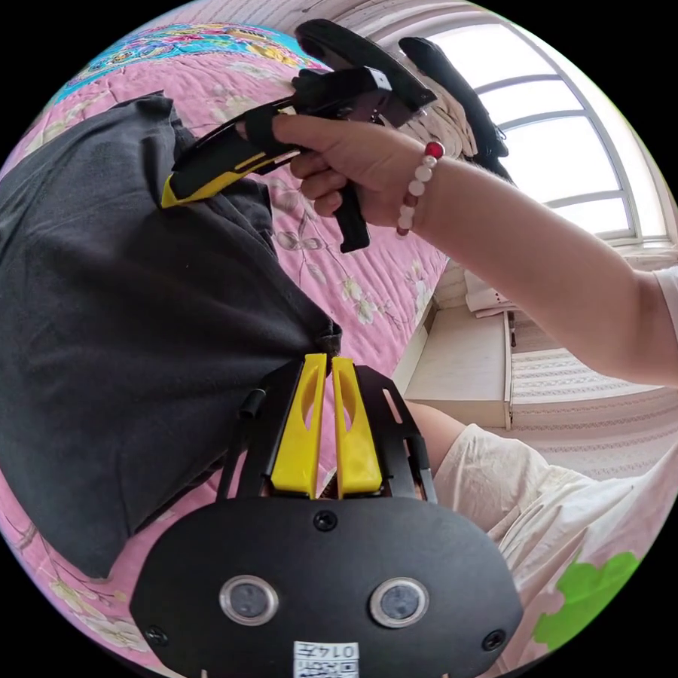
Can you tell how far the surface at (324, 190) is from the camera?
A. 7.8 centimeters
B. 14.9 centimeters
B. 14.9 centimeters

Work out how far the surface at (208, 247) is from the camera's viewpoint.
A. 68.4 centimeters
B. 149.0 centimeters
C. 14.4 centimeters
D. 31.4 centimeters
C. 14.4 centimeters

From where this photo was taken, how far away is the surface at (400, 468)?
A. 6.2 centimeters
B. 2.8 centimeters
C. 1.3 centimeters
A. 6.2 centimeters

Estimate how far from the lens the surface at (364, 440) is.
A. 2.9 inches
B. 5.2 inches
A. 2.9 inches

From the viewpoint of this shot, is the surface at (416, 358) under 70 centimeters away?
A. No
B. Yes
A. No

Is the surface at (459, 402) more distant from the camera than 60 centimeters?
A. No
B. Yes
B. Yes

